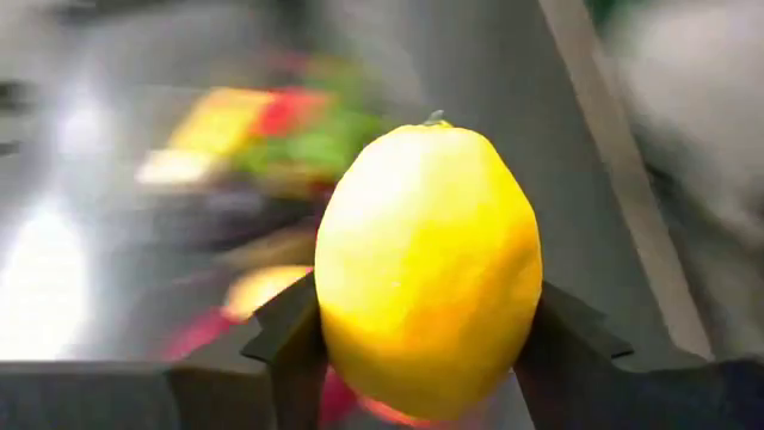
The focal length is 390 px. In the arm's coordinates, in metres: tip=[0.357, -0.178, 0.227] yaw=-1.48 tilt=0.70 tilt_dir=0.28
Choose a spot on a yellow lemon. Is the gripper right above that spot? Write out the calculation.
Yellow lemon: at (426, 269)
Spot straight below the gripper: (420, 285)
Error right in the image: about 0.004 m
Error up in the image: about -0.003 m
Image right, in the arm's axes = (cos(yaw), sin(yaw)) = (cos(-1.48), sin(-1.48)) = (0.091, -0.996)
Image up, in the arm's axes = (-sin(yaw), cos(yaw)) = (0.996, 0.091)
Move = error right * image right + error up * image up = 0.004 * (0.091, -0.996) + (-0.003) * (0.996, 0.091) = (-0.003, -0.004) m
New position = tip + move = (0.357, -0.178) + (-0.003, -0.004) = (0.354, -0.182) m
Distance to move = sqrt((-0.003)^2 + (-0.004)^2) = 0.005 m
Lined up (within 0.02 m)? 0.005 < 0.02, so yes
